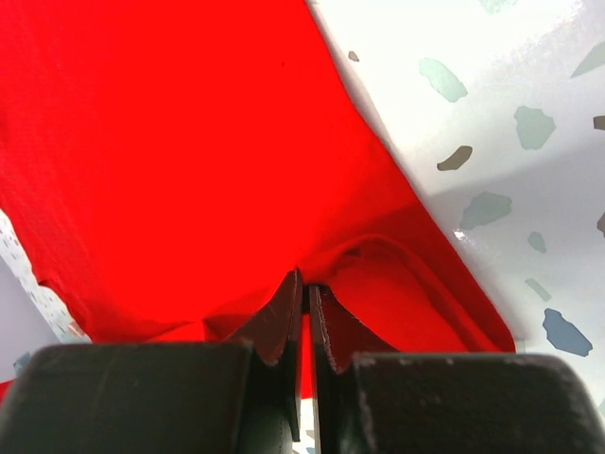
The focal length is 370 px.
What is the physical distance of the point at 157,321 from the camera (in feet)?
1.24

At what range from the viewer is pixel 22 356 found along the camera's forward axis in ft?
2.40

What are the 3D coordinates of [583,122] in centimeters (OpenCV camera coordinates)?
(8.0, -3.2, 10.8)

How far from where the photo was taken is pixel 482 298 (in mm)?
150

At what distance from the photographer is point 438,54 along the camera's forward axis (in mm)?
122

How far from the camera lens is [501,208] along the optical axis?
0.13 metres

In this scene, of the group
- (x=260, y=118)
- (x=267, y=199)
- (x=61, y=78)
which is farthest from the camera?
(x=61, y=78)

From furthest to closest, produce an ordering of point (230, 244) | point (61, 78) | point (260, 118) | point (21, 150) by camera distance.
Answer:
point (21, 150), point (61, 78), point (230, 244), point (260, 118)

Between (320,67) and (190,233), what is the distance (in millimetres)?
158

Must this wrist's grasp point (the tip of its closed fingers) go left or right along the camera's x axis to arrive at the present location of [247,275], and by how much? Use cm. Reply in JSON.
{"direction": "left", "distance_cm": 4.0}

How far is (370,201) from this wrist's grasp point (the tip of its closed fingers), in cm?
4.3

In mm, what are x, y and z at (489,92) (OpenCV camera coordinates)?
(57, -45, 118)

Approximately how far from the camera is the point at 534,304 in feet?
0.46

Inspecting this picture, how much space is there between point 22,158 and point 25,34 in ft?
0.55

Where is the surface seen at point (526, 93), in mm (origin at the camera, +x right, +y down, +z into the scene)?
(66, -43, 113)

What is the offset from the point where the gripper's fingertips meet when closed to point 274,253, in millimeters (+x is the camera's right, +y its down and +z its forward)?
(-19, -6, 67)

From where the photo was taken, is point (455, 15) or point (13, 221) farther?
point (13, 221)

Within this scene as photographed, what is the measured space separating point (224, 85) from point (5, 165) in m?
0.41

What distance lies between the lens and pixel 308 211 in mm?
184

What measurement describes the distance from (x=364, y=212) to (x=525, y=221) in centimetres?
6.2

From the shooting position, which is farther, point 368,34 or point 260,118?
point 260,118

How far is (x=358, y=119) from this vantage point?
0.483 ft

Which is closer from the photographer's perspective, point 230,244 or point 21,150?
point 230,244

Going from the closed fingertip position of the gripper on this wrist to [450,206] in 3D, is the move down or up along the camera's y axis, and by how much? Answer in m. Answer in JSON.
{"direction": "up", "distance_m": 0.028}

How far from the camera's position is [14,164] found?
0.41m

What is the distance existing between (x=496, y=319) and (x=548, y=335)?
19mm

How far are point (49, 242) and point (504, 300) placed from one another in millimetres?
523
